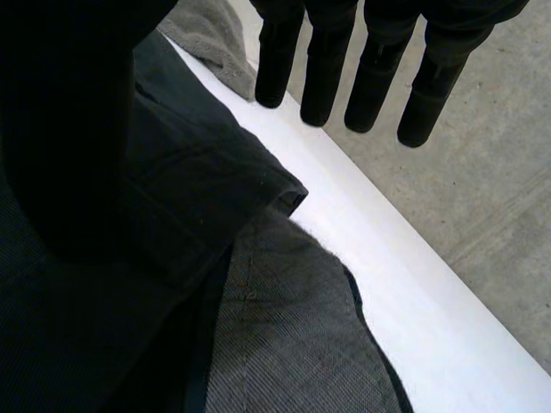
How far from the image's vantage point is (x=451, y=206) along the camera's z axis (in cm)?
50.9

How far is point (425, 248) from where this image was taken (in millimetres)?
482

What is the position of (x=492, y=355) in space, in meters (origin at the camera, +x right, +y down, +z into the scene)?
(0.208, 0.143, 0.335)

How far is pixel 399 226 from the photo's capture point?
0.481m

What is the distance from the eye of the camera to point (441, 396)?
0.218 metres

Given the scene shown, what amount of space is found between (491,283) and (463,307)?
0.359ft

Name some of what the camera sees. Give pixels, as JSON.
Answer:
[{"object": "dark fabric", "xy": [186, 186]}]

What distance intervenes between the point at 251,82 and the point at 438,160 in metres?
0.301

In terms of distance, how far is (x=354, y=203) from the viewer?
0.416 metres

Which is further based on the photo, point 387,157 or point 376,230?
point 387,157

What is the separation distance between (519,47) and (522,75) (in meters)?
0.040

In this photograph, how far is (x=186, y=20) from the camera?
0.458 meters

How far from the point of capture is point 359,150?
2.030 ft

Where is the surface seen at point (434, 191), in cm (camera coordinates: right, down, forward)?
(23.9, -2.2, 52.7)

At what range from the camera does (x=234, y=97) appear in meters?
0.420

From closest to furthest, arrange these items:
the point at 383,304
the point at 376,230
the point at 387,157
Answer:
the point at 383,304, the point at 376,230, the point at 387,157

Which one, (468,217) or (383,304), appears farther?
(468,217)

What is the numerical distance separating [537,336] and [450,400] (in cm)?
29.9
